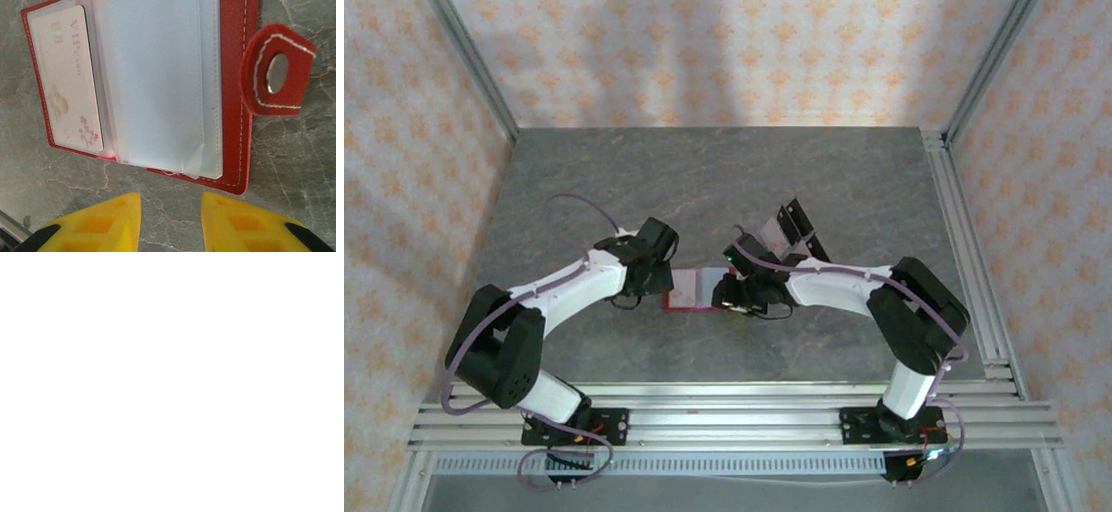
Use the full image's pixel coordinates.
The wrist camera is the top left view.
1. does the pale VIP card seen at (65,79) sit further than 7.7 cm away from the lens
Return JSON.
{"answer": true}
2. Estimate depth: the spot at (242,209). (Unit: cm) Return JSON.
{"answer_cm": 7.2}
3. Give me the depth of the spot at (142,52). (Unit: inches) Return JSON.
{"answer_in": 3.9}
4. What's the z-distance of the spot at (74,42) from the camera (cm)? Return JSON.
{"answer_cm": 12.0}
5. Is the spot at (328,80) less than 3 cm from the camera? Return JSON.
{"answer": false}
